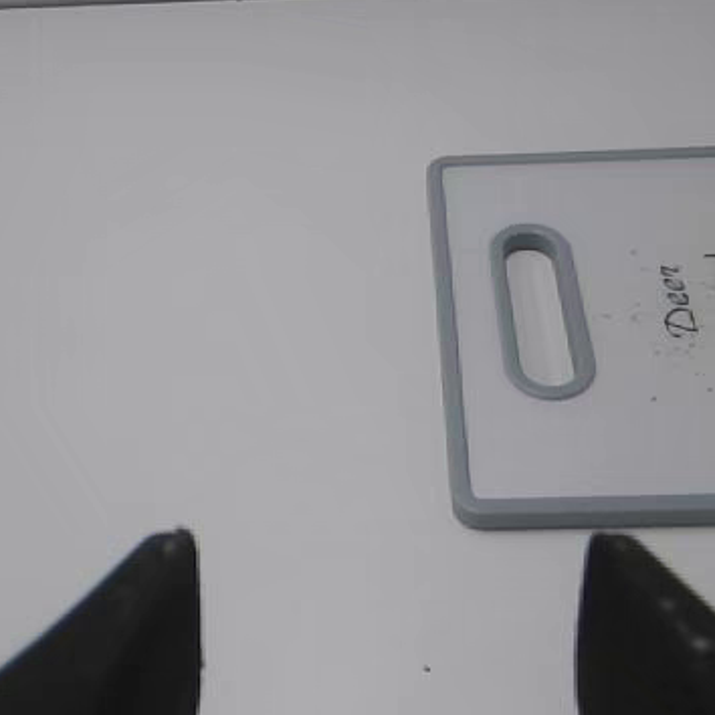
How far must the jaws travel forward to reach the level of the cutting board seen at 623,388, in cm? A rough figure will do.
30
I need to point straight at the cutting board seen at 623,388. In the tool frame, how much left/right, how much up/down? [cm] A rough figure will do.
11 right and 10 down
